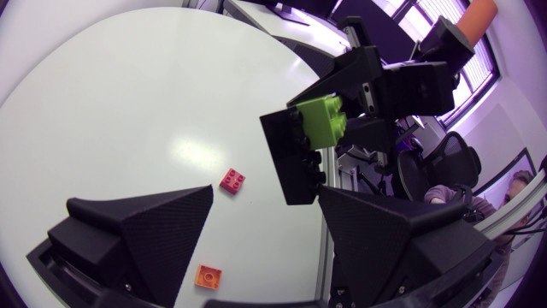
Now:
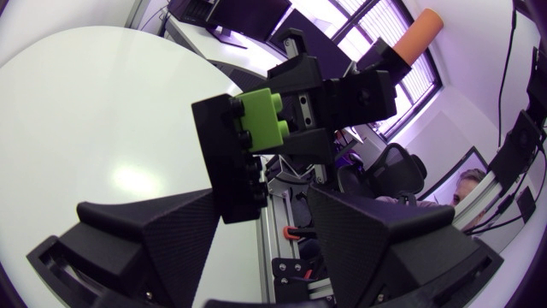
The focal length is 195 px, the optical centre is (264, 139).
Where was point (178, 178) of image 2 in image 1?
[249, 149]
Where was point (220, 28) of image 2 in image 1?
[280, 5]
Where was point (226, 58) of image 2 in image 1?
[289, 34]
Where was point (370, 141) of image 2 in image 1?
[430, 127]
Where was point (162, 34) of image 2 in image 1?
[221, 12]
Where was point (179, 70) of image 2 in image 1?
[245, 45]
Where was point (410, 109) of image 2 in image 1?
[469, 98]
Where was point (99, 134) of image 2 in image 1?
[167, 106]
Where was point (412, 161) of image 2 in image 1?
[469, 153]
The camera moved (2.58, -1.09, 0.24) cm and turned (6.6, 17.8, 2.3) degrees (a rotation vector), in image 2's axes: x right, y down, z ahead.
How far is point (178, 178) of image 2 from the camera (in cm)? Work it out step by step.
Same point in image 1: (249, 149)
Lens distortion: too large to triangulate
Depth ≈ 35.5 cm
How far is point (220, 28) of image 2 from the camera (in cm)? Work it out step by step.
Same point in image 1: (280, 5)
Lens distortion: too large to triangulate
Depth ≈ 135.0 cm
